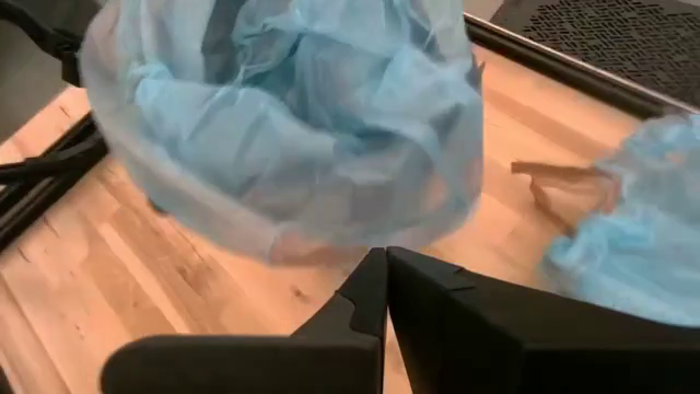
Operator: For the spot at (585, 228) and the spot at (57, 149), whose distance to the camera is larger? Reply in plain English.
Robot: Measured from the camera, the farther of the spot at (585, 228) and the spot at (57, 149) is the spot at (57, 149).
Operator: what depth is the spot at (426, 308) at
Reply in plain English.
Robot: Judging by eye, the spot at (426, 308) is 0.071 m from the camera.
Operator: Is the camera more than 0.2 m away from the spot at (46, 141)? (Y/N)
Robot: Y
